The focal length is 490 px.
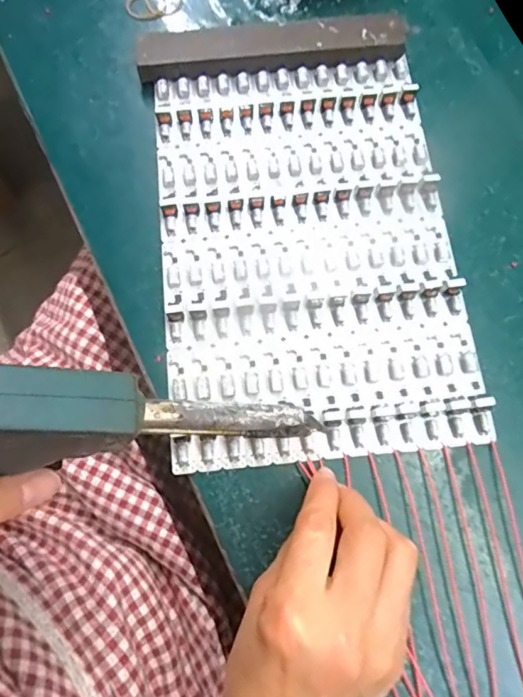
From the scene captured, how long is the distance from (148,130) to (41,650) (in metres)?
0.336

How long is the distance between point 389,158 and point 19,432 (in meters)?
0.293

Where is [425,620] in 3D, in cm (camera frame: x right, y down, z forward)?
(8.8, 14.6, 28.3)

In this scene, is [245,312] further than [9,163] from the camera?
No

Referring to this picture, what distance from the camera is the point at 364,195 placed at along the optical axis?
1.094 ft

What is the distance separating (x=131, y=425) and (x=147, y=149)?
22.6cm

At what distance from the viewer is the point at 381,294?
1.042 feet

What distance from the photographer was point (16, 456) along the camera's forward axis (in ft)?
0.654

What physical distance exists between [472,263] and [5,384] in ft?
0.939

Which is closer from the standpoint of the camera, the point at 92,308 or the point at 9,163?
the point at 92,308

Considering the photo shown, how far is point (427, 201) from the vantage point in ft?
1.095

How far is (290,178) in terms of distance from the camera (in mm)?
335

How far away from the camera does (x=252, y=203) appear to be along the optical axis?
325 millimetres

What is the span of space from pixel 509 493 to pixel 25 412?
0.873ft

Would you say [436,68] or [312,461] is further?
[436,68]

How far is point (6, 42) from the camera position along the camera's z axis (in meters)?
0.347

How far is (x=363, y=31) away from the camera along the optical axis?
346mm

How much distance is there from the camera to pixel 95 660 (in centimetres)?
30.8

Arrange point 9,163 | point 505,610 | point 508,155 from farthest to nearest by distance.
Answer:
point 9,163 > point 508,155 > point 505,610

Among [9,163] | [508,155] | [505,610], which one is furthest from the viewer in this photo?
[9,163]

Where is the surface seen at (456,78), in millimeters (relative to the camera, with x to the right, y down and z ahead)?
(147, -204, 359)

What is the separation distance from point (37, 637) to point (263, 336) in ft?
0.728

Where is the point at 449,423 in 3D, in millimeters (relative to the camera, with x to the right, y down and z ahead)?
(112, 44, 302)
